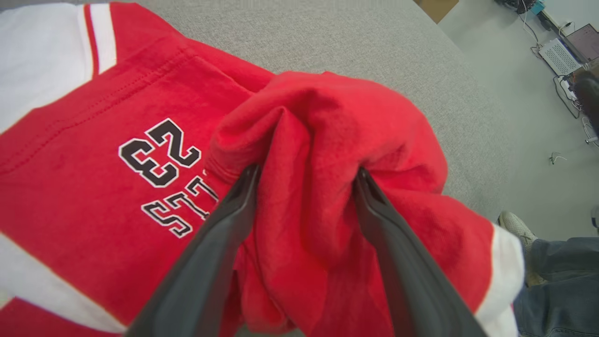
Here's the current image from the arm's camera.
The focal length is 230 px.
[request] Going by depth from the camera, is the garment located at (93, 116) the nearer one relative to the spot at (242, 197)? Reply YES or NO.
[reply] NO
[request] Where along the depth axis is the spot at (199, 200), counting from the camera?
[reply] The distance from the camera to the spot at (199, 200) comes out to 12.4 centimeters.
